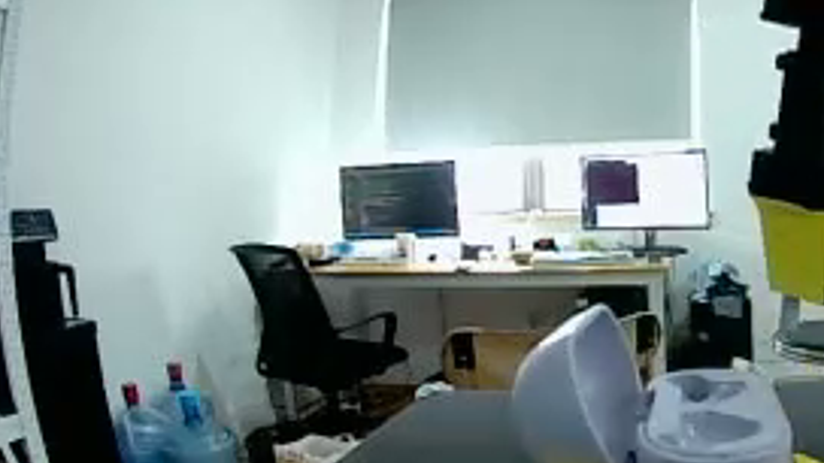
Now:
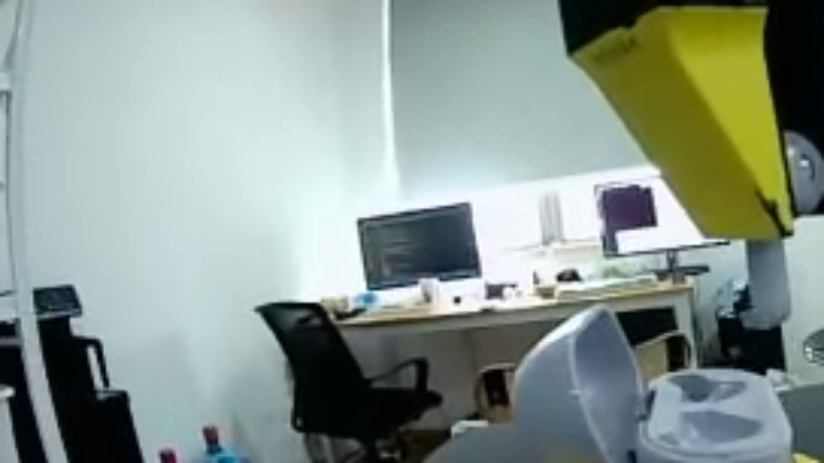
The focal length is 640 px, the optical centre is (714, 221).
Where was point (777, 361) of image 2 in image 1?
[743, 350]
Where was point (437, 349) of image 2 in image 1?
[407, 305]
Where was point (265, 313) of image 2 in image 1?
[239, 253]
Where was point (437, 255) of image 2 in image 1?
[417, 211]
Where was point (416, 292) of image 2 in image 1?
[392, 245]
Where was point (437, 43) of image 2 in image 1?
out of view
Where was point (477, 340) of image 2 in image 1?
[448, 300]
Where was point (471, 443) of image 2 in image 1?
[442, 412]
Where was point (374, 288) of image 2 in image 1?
[350, 238]
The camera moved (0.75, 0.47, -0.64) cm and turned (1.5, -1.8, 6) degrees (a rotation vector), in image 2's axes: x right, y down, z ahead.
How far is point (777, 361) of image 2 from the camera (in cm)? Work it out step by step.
In image 1: (743, 350)
Lens distortion: small
With the camera's turn undone = (743, 350) rotated by (-1.5, 1.8, -6) degrees = (778, 363)
Parallax in y = 363 - 361 = 2 px, too small to triangulate
Depth ≈ 263.4 cm
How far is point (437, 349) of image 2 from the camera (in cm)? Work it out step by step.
In image 1: (407, 305)
Lens distortion: too large to triangulate
Depth ≈ 267.0 cm
